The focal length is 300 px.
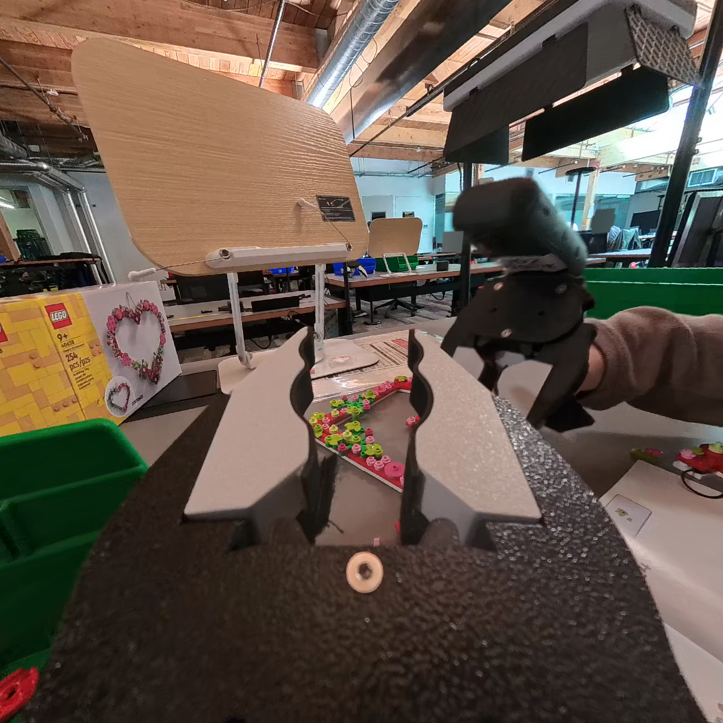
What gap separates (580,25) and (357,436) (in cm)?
53.6

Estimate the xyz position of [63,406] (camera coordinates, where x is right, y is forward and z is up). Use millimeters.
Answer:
(-261, 266, -39)

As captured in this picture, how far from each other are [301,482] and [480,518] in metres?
0.039

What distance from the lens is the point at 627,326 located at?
21.2 cm

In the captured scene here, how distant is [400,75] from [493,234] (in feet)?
13.932

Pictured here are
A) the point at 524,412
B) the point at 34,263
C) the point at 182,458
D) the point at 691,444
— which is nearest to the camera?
the point at 182,458

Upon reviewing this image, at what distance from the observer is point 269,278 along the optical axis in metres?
3.716

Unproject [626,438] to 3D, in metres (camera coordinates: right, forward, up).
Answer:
(0.224, 0.256, -0.065)

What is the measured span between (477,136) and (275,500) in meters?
0.610

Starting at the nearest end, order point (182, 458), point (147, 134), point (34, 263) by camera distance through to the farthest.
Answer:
point (182, 458)
point (147, 134)
point (34, 263)

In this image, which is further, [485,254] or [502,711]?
[485,254]

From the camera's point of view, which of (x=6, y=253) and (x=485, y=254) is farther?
(x=6, y=253)

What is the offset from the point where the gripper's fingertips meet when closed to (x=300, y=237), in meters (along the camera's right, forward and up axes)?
(-0.087, 0.279, 0.161)

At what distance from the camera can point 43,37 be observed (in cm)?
325.7

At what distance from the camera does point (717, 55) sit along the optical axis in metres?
0.975

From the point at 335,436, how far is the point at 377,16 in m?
3.469

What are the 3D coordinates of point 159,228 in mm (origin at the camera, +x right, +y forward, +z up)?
(-211, 317, 139)

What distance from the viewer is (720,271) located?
1.506 ft

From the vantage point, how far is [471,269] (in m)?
2.053

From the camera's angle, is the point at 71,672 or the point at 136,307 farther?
the point at 136,307

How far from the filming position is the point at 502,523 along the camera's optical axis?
0.061 metres

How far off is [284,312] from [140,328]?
1236mm

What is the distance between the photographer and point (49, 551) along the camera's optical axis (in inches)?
5.08

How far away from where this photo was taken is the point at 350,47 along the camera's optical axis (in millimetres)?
2743

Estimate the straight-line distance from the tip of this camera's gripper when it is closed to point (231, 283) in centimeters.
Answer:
31.3

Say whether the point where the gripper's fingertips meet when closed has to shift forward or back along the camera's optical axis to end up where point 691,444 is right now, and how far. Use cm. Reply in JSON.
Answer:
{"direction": "forward", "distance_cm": 9.1}

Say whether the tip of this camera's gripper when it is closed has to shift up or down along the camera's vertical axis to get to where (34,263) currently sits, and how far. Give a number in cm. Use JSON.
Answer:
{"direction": "up", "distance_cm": 127.5}
